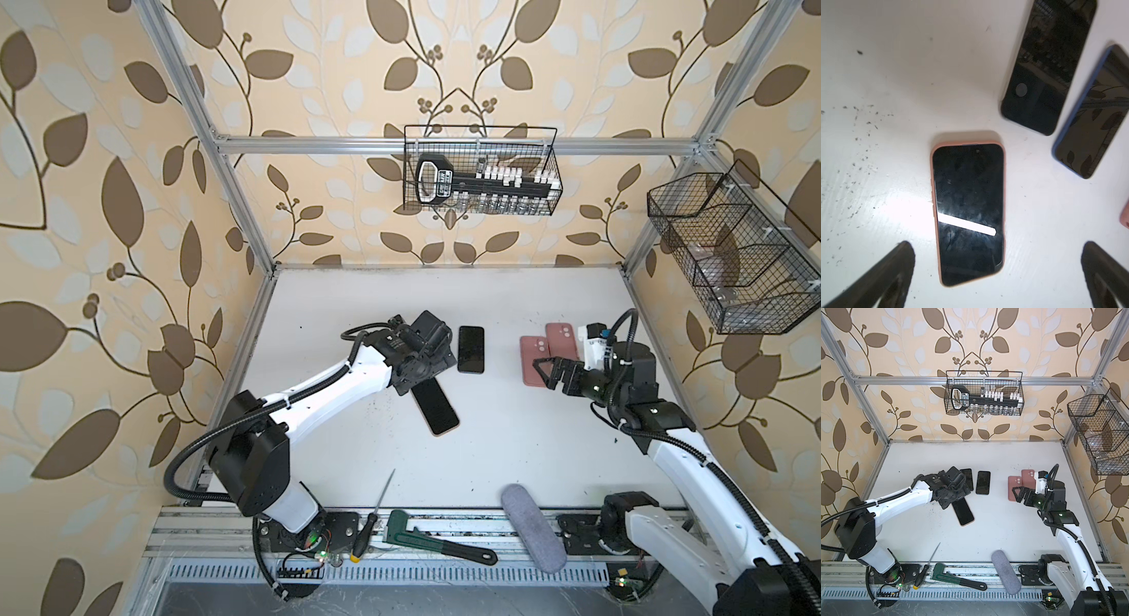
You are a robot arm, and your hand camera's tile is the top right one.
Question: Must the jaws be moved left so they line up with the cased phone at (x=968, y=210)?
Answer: Yep

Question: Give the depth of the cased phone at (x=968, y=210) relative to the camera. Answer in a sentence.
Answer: I'd say 7.1 in.

